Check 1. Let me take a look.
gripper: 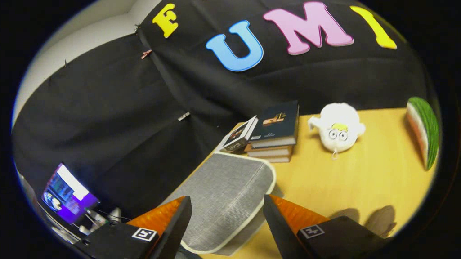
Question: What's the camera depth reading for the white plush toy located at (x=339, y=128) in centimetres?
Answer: About 37.5cm.

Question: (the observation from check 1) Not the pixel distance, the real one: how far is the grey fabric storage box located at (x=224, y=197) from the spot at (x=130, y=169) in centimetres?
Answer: About 91.1cm.

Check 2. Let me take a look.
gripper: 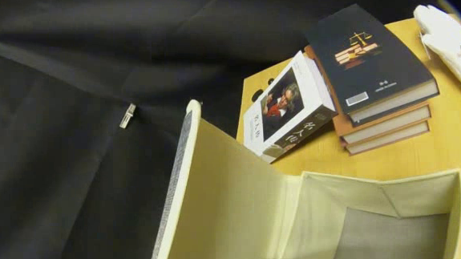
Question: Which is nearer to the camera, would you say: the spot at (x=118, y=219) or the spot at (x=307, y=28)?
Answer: It's the spot at (x=307, y=28).

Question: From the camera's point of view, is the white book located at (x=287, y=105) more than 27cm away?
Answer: yep

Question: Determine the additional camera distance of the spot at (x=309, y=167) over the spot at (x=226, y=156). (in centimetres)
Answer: Looks like 32.1cm.

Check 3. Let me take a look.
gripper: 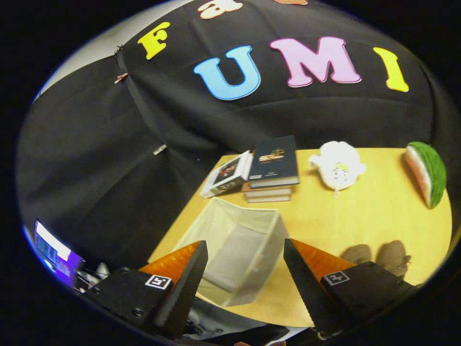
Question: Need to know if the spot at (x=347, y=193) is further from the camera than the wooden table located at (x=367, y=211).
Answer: yep

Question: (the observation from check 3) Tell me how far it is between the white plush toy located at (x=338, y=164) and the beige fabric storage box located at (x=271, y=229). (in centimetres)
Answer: Estimated: 33.1cm.

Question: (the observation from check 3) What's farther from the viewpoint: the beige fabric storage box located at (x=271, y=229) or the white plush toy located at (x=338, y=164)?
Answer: Probably the white plush toy.

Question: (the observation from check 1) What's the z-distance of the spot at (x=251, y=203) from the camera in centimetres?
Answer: I'd say 27.5cm.

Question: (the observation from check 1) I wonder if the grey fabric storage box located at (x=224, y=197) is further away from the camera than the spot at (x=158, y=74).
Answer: nope

